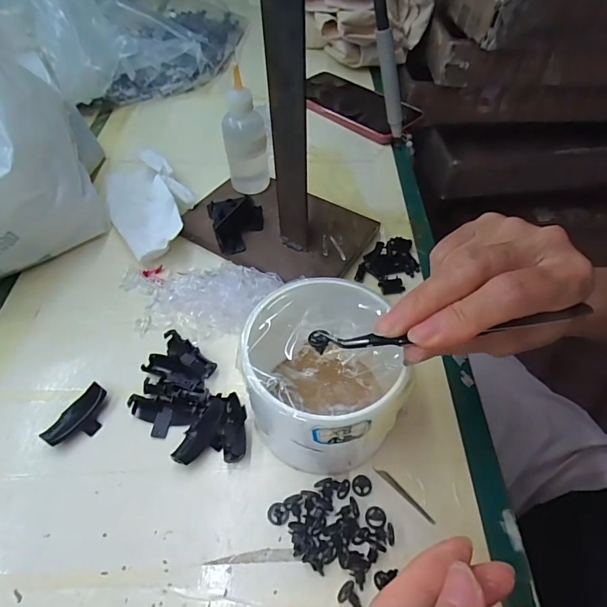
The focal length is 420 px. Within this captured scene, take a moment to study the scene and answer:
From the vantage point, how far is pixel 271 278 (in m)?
0.315

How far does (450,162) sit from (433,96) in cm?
9.0

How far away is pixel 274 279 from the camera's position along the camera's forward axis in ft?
1.032

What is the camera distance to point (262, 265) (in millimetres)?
330

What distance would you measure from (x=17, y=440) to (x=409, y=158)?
42.0 cm

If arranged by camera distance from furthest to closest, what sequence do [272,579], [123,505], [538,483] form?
[538,483]
[123,505]
[272,579]

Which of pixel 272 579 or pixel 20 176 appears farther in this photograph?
pixel 20 176

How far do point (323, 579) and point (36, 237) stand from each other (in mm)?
294

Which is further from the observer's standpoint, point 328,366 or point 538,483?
point 538,483

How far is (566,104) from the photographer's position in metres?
0.544

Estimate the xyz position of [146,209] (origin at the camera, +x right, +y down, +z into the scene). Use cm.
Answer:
(-13.2, -7.9, 35.5)

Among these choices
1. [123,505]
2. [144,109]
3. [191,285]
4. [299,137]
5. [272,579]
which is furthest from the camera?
[144,109]

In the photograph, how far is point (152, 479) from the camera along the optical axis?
23.7 centimetres

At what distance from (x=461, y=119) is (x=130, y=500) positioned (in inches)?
22.30

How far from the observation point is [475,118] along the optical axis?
55.5 centimetres

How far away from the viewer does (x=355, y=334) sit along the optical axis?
0.217m

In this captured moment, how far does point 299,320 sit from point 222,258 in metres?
0.145

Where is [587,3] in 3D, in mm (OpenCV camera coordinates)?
(298, -314, 441)

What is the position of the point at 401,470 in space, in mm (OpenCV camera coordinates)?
(56, 95, 240)

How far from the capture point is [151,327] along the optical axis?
0.302 meters

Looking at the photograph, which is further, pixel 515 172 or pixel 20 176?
pixel 515 172

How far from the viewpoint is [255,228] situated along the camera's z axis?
13.94 inches

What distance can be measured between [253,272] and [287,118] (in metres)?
0.114
